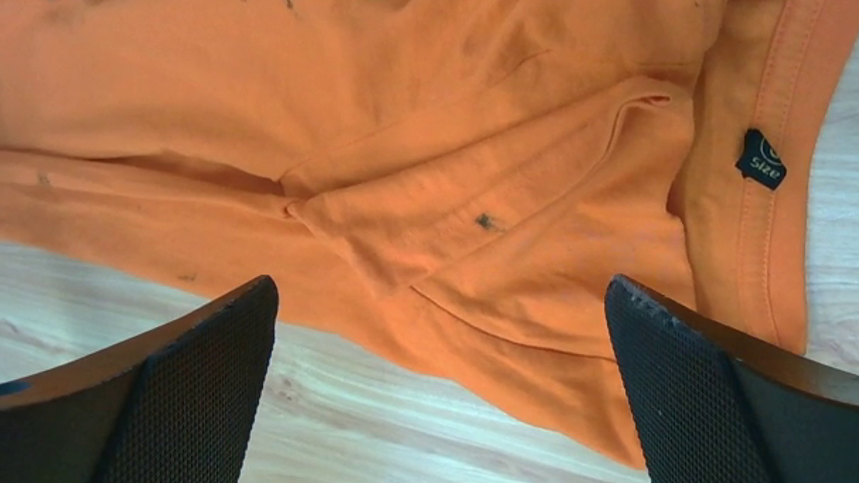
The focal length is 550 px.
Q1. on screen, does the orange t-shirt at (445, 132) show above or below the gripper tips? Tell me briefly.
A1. In the photo, the orange t-shirt at (445, 132) is above the gripper tips.

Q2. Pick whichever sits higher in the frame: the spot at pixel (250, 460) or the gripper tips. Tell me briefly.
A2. The gripper tips are higher in the frame.

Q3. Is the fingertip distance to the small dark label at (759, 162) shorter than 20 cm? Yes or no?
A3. yes

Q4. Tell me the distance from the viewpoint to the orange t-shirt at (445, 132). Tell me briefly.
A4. About 23.9 cm from the camera.

